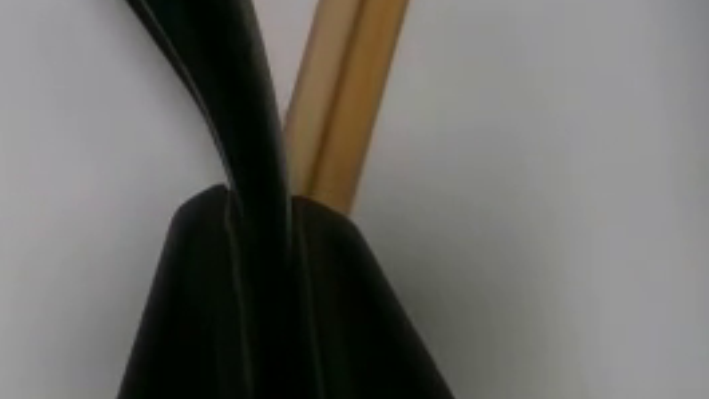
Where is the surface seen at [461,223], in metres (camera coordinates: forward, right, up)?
(0.139, 0.016, -0.004)

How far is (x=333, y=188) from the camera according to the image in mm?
129

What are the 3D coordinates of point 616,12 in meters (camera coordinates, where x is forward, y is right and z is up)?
(0.148, 0.040, 0.029)

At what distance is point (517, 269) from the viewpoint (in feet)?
0.461

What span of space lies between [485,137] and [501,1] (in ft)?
0.071

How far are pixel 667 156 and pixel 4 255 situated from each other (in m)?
0.104

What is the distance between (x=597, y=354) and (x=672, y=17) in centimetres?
5.5

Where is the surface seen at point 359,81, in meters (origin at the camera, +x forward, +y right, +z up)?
(0.131, 0.000, 0.017)

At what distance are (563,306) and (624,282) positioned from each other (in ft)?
0.036

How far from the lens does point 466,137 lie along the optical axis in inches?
5.51

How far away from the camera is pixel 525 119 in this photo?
0.143 m

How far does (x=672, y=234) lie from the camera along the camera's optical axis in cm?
14.8

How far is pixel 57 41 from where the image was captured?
122 mm

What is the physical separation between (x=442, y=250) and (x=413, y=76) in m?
0.027

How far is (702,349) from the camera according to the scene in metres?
0.148

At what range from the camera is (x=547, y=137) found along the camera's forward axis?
14.4 cm

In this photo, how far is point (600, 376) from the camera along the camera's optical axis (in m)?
0.143

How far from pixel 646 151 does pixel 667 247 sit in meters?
0.016
